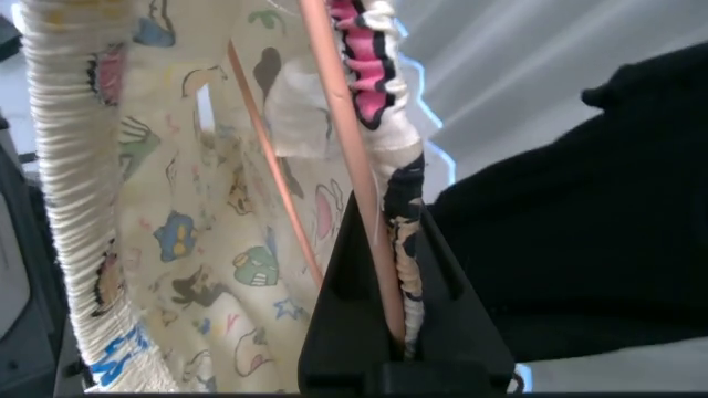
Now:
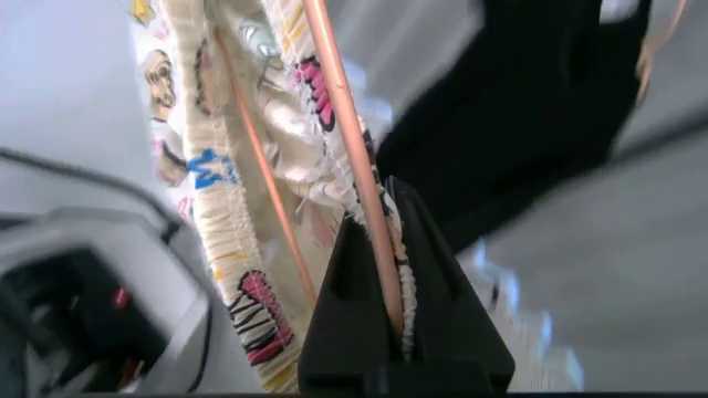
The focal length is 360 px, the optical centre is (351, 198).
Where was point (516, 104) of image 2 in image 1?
[628, 228]
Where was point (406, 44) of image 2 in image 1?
[493, 110]
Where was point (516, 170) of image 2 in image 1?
[613, 301]
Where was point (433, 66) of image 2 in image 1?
[513, 140]
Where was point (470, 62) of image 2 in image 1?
[575, 161]
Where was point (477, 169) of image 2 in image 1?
[562, 280]
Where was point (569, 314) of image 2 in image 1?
out of view
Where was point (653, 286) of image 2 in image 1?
out of view
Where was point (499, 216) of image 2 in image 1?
[578, 342]
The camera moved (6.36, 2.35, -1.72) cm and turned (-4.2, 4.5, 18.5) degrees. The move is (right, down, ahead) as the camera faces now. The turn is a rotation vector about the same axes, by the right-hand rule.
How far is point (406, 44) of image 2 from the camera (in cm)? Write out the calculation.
Same point in image 1: (493, 110)
Lens distortion: small
Corrected for the turn = (493, 110) rotated by (4.2, -4.5, -18.5) degrees = (426, 48)
Parallax in x = 426 − 406 = 20 px
Pixels from centre = 426 − 351 = 75 px
Depth = (focal length × move right − pixels from centre × move ahead) / parallax = (360 × 6.36 − 75 × (-1.72)) / 20 = (2289.6 − (-129)) / 20 = 2418.6 / 20 = 120.9 cm
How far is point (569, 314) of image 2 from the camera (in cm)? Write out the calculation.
Same point in image 1: out of view, so can't triangulate
Depth ≈ 125.4 cm
